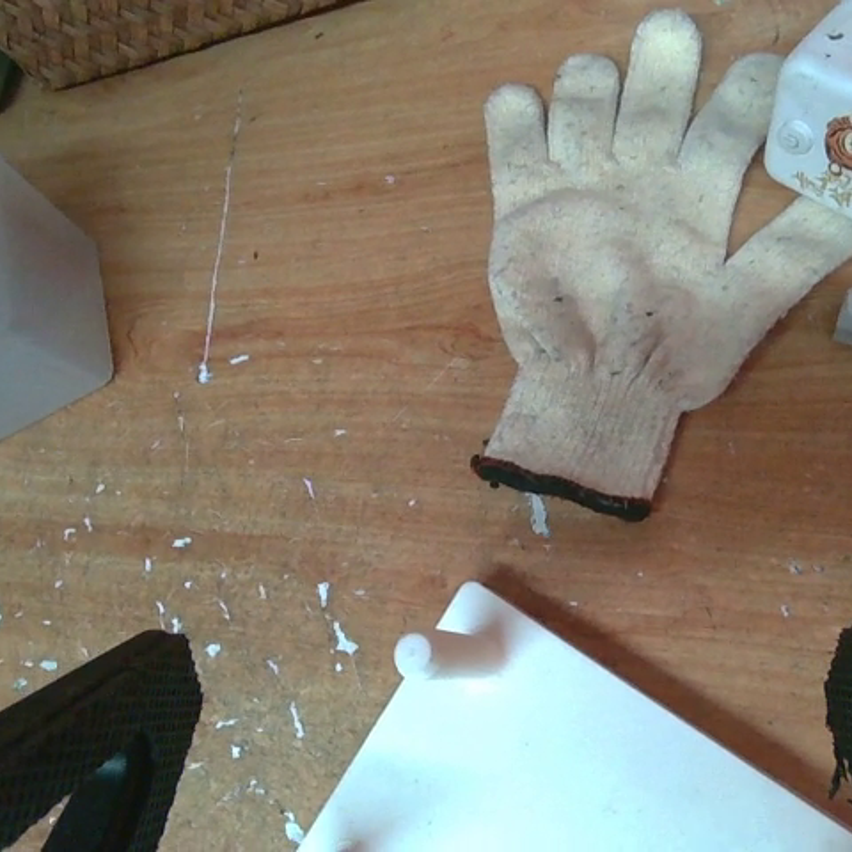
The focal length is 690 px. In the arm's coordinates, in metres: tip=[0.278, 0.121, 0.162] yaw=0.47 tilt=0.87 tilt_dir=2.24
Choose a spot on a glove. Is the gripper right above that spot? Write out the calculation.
Glove: at (631, 318)
Going straight down, the gripper lands at: (619, 680)
Error right in the image ≈ 0.012 m
Error up in the image ≈ 0.128 m
Image right, in the arm's axes = (cos(yaw), sin(yaw)) = (cos(0.47), sin(0.47)) = (0.892, 0.453)
Image up, in the arm's axes = (-sin(yaw), cos(yaw)) = (-0.453, 0.892)
Move = error right * image right + error up * image up = 0.012 * (0.892, 0.453) + 0.128 * (-0.453, 0.892) = (-0.047, 0.120) m
New position = tip + move = (0.278, 0.121) + (-0.047, 0.120) = (0.231, 0.241) m
Distance to move = sqrt((-0.047)^2 + 0.120^2) = 0.129 m
Lined up (within 0.02 m)? 0.129 >= 0.02, so no
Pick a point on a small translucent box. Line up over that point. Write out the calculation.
Small translucent box: at (36, 354)
Going straight down, the gripper lands at: (619, 680)
Error right in the image ≈ -0.239 m
Error up in the image ≈ 0.133 m
Image right, in the arm's axes = (cos(yaw), sin(yaw)) = (cos(0.47), sin(0.47)) = (0.892, 0.453)
Image up, in the arm's axes = (-sin(yaw), cos(yaw)) = (-0.453, 0.892)
Move = error right * image right + error up * image up = -0.239 * (0.892, 0.453) + 0.133 * (-0.453, 0.892) = (-0.273, 0.010) m
New position = tip + move = (0.278, 0.121) + (-0.273, 0.010) = (0.005, 0.131) m
Distance to move = sqrt((-0.273)^2 + 0.010^2) = 0.273 m
Lined up before the move (within 0.02 m)? 0.273 >= 0.02, so no
